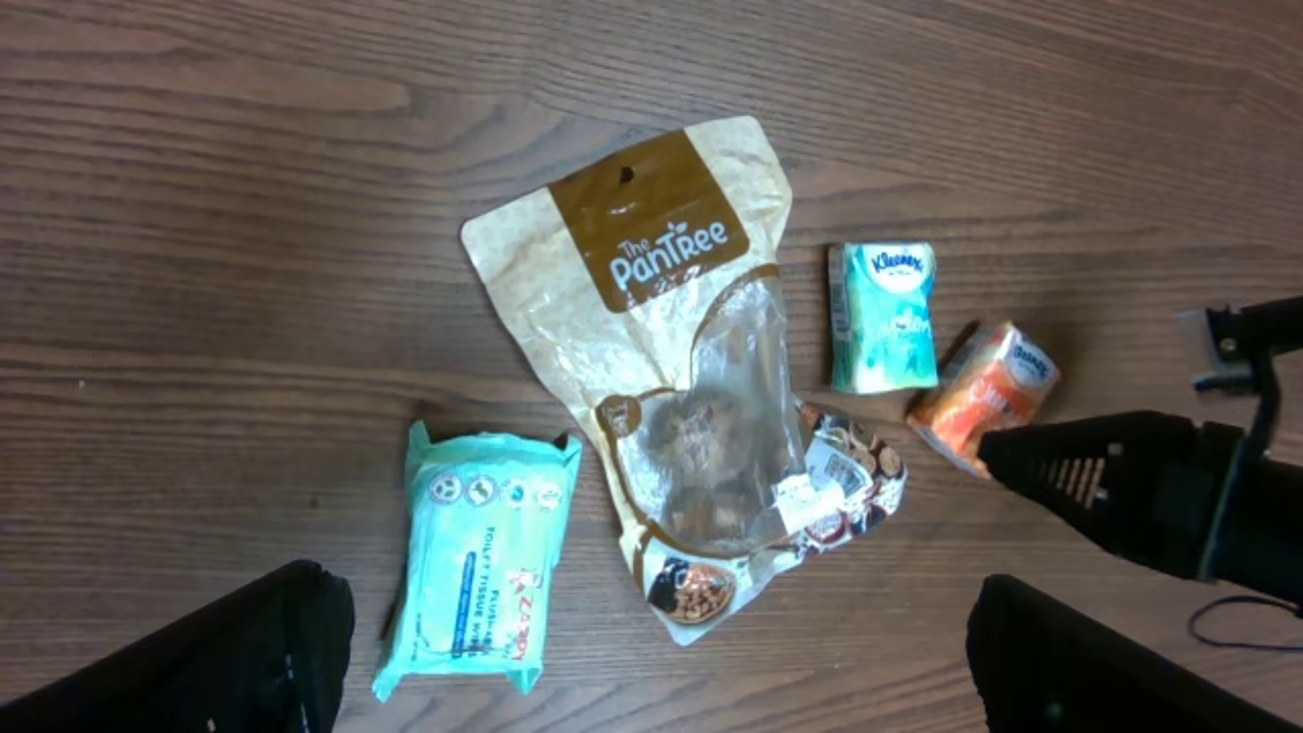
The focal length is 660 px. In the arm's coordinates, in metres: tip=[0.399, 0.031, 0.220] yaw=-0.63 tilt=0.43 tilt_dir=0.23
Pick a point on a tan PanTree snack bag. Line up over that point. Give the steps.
Tan PanTree snack bag: at (626, 265)
Where the gripper would land: (514, 377)
Offset right in the image ≈ 0.046 m
Offset up in the image ≈ 0.052 m
Image right, in the arm's axes = (cos(yaw), sin(yaw)) = (cos(-0.63), sin(-0.63)) = (0.808, -0.589)
Image up, in the arm's axes = (-sin(yaw), cos(yaw)) = (0.589, 0.808)
Move = offset right * image right + offset up * image up = 0.046 * (0.808, -0.589) + 0.052 * (0.589, 0.808) = (0.068, 0.015) m
Target = tip + move = (0.399, 0.031) + (0.068, 0.015) = (0.467, 0.046) m
Length of the move = sqrt(0.068^2 + 0.015^2) = 0.070 m
Lined up before moving (within 0.02 m)? 0.070 >= 0.02, so no
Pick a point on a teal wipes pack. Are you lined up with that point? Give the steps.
Teal wipes pack: at (491, 481)
Where the gripper would land: (514, 377)
Offset right in the image ≈ -0.012 m
Offset up in the image ≈ -0.042 m
Image right, in the arm's axes = (cos(yaw), sin(yaw)) = (cos(-0.63), sin(-0.63)) = (0.808, -0.589)
Image up, in the arm's axes = (-sin(yaw), cos(yaw)) = (0.589, 0.808)
Move = offset right * image right + offset up * image up = -0.012 * (0.808, -0.589) + (-0.042) * (0.589, 0.808) = (-0.034, -0.027) m
Target = tip + move = (0.399, 0.031) + (-0.034, -0.027) = (0.365, 0.004) m
Length of the move = sqrt((-0.034)^2 + (-0.027)^2) = 0.043 m
Lined up (within 0.02 m)? 0.043 >= 0.02, so no
